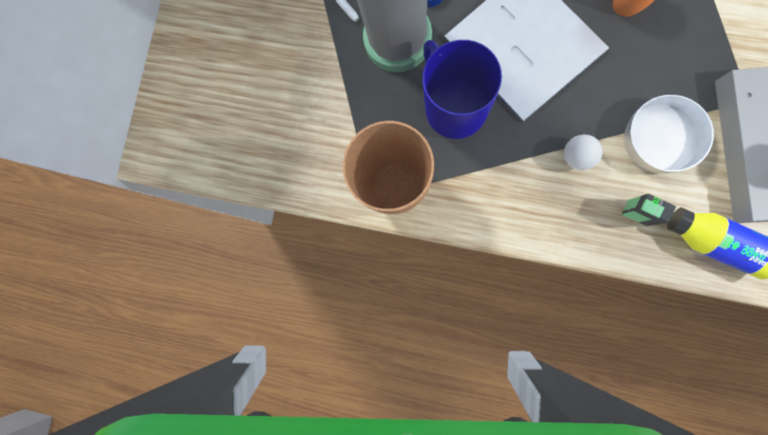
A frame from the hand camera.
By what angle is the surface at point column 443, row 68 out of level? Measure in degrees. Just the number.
89
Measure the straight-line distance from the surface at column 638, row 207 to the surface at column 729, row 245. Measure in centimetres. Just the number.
10.4
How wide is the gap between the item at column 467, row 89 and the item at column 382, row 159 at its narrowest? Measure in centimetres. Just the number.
4.1
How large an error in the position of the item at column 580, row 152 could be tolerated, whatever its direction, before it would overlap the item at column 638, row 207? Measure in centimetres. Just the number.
6.0
